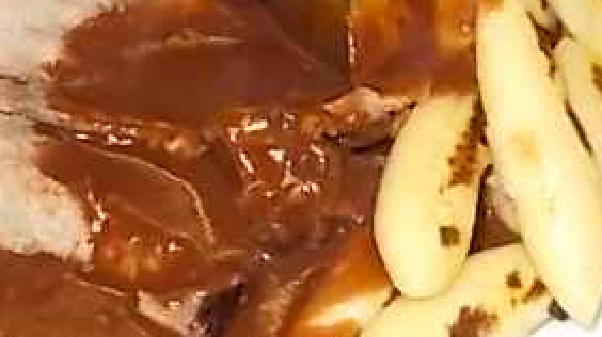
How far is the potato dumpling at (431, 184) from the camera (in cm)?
32.0
